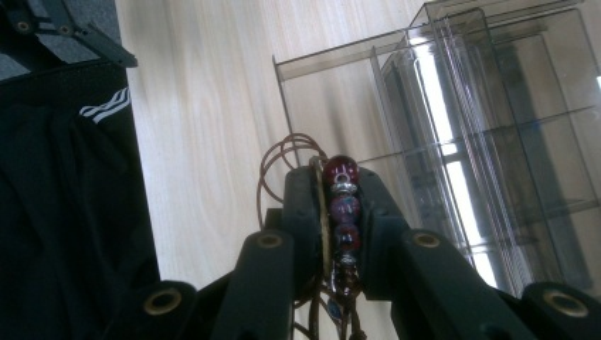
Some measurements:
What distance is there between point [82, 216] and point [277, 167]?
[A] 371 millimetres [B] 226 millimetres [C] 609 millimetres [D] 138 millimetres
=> B
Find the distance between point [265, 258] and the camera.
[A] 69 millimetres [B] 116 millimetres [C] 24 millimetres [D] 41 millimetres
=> A
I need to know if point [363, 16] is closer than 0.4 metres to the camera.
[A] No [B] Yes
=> B
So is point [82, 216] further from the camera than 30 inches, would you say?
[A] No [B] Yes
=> A
